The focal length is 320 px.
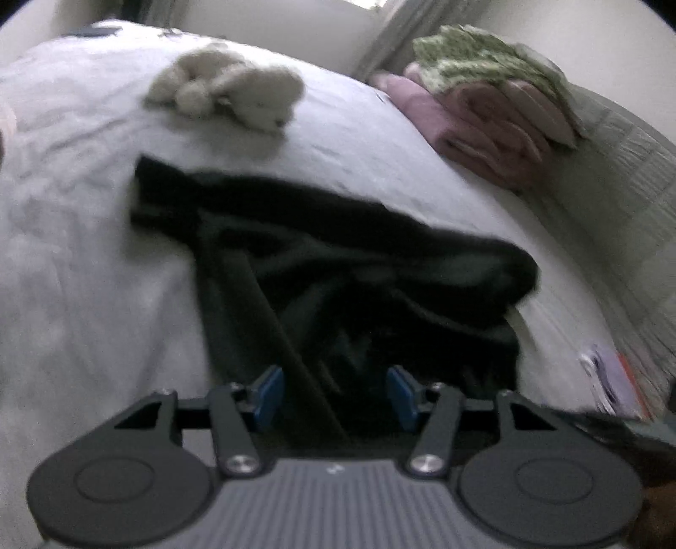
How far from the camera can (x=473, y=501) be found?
0.155 feet

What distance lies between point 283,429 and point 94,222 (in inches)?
9.58

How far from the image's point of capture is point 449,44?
86.0cm

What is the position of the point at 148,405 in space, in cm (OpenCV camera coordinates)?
(-5.8, 3.4, 8.3)

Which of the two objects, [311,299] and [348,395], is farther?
[311,299]

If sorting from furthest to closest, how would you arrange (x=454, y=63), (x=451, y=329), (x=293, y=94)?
1. (x=454, y=63)
2. (x=293, y=94)
3. (x=451, y=329)

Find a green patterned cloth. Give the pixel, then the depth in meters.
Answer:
(478, 59), 0.816 meters

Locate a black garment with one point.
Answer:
(338, 262)

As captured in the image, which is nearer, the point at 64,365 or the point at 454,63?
the point at 64,365

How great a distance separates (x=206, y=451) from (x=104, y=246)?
0.187 m

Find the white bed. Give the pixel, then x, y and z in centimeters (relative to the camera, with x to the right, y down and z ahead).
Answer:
(63, 253), at (-22.5, -3.7, 19.0)

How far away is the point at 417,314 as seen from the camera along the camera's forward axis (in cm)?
28.9

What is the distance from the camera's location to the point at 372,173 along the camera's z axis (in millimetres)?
534

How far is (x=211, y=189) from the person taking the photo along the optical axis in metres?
0.277

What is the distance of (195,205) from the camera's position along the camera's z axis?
267 mm

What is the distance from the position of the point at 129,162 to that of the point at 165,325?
228 mm

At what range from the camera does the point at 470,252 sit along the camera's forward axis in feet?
1.302

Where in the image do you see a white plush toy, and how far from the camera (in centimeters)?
(228, 88), 39.5 centimeters

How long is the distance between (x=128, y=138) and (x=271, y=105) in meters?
0.236

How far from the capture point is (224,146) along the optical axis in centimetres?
39.0

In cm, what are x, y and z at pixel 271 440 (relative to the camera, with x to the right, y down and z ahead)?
(-4.0, 9.0, 18.5)
